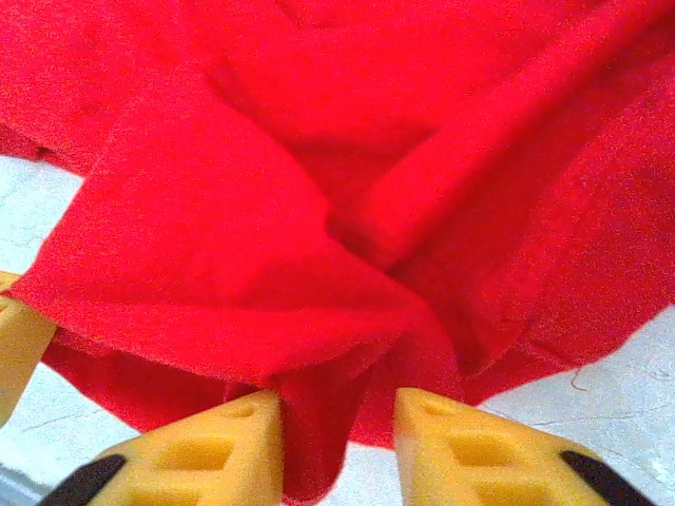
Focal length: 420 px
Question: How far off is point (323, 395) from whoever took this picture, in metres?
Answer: 0.095 metres

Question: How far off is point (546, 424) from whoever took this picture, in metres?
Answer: 0.139 metres

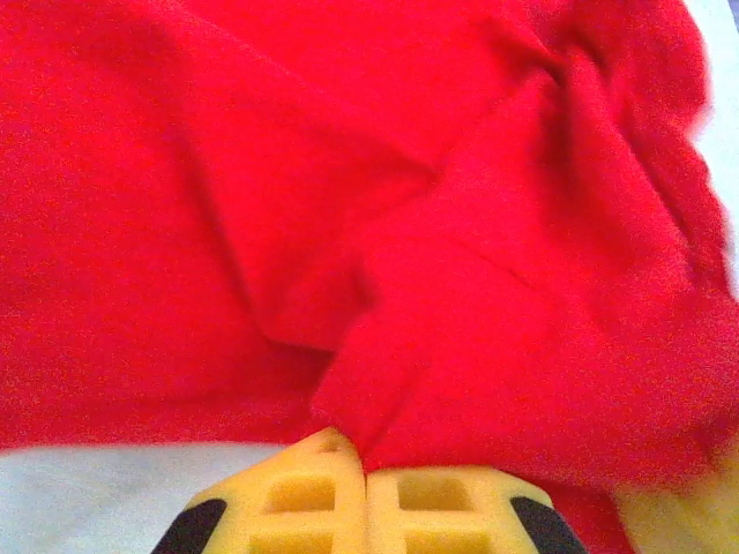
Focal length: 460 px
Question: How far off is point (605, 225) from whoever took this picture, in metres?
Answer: 0.156 metres

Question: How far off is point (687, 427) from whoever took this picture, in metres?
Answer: 0.096 metres

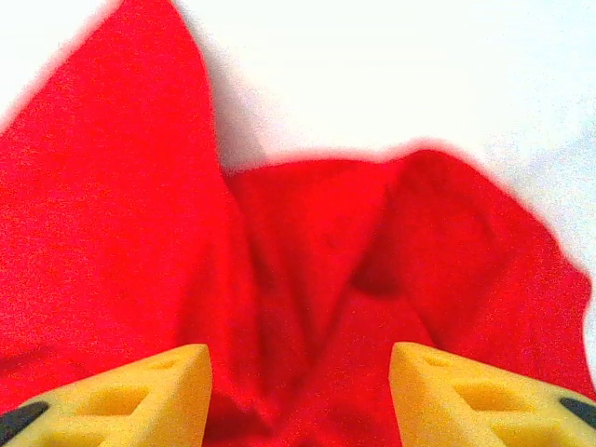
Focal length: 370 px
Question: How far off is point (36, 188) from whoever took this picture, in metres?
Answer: 0.183 metres

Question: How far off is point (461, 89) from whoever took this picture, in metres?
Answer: 0.143 metres

